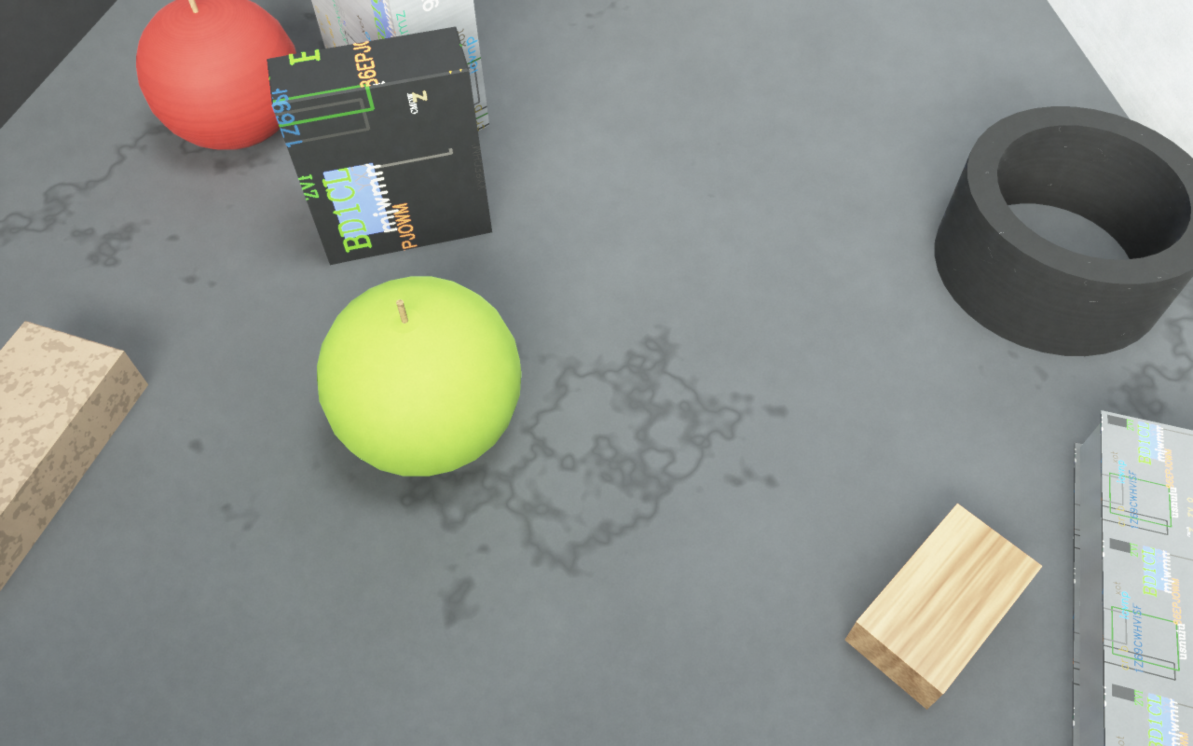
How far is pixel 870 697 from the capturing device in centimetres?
32.6

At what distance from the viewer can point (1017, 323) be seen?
1.307 feet

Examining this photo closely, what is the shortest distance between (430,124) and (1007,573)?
273 mm

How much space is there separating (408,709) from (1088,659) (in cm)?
23.1

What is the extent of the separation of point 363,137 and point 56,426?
15.9 centimetres

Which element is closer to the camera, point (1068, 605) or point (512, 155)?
point (1068, 605)

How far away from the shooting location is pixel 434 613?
1.126 feet

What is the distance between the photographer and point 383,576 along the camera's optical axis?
0.351 metres

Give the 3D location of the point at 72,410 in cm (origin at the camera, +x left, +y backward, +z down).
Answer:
(19.8, -36.1, 1.4)

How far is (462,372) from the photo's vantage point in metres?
0.328

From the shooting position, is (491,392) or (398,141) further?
(398,141)

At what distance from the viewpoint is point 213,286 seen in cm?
42.8

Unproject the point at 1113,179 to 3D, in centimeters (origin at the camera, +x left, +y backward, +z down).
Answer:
(-22.9, -42.5, -8.6)

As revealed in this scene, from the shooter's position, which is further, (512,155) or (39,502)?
(512,155)

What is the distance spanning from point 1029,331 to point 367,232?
0.937 ft

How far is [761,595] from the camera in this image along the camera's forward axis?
0.346 m

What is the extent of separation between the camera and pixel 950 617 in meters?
0.322
